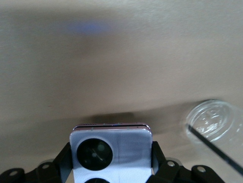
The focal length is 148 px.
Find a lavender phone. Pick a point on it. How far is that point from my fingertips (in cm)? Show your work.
Where the fingertips would meet: pixel (112, 145), depth ≈ 16.4 cm
Lavender phone: pixel (111, 150), depth ≈ 13.1 cm
Forward = object depth - fingertip depth = 13.1 - 16.4 = -3.3 cm
Right of the fingertips ≈ 0.1 cm
Down from the fingertips ≈ -0.8 cm
Straight-line distance = √(forward² + right² + down²) = √((-3.3)² + 0.1² + (-0.8)²) = 3.4 cm
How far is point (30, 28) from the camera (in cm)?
11.2
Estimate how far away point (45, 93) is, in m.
0.14
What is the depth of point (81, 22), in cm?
11.6
